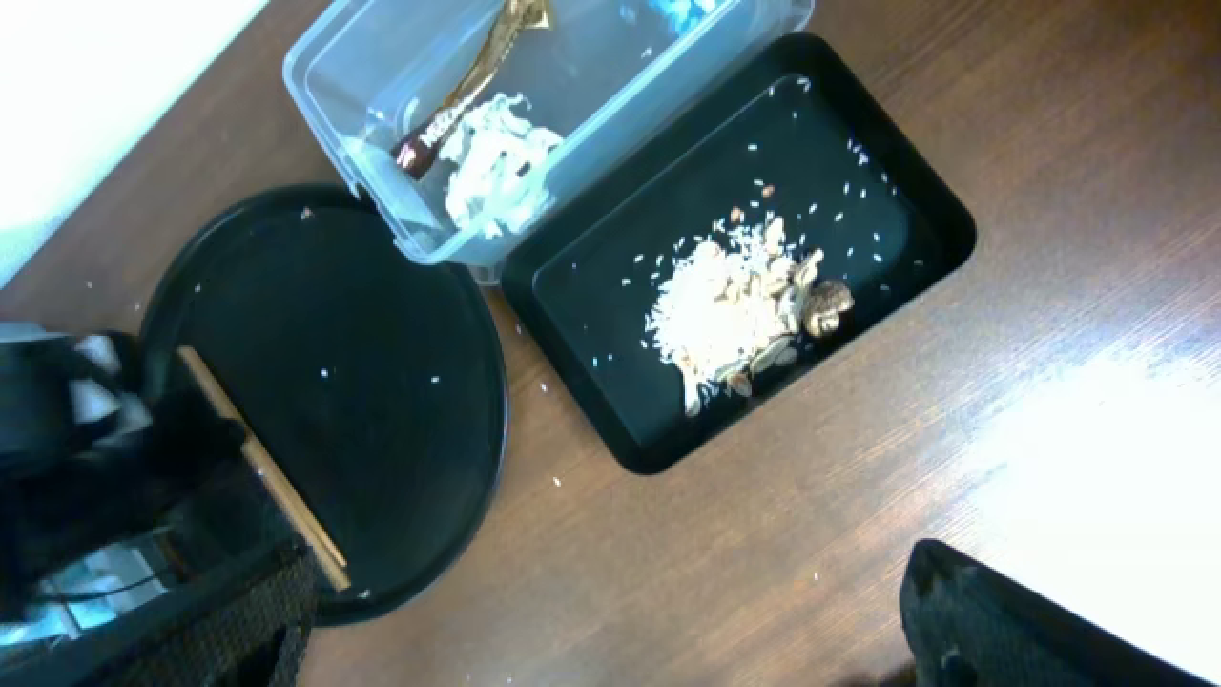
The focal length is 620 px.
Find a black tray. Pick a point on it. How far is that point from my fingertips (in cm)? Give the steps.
Where the fingertips would meet: at (604, 570), depth ≈ 9.5 cm
Black tray: at (794, 111), depth ≈ 43.2 cm
Ahead = object depth − fingertip depth = 43.2 − 9.5 = 33.7 cm
Right of the fingertips ≈ 13.3 cm
Down from the fingertips ≈ -19.7 cm
Total distance = √(ahead² + right² + down²) = √(33.7² + 13.3² + (-19.7)²) = 41.2 cm
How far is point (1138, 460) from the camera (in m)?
0.38
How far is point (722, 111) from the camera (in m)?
0.44
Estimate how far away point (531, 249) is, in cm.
46.4
